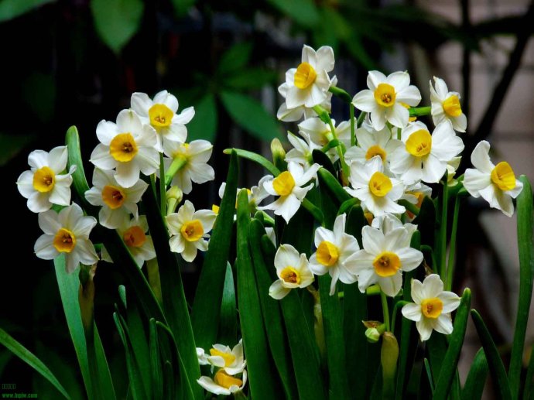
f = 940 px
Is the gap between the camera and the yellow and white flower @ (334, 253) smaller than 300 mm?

No.

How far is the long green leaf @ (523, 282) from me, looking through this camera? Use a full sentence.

The long green leaf @ (523, 282) is at a depth of 530 mm.

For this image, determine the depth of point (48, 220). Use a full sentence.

From the viewpoint of this photo, point (48, 220) is 512 mm away.

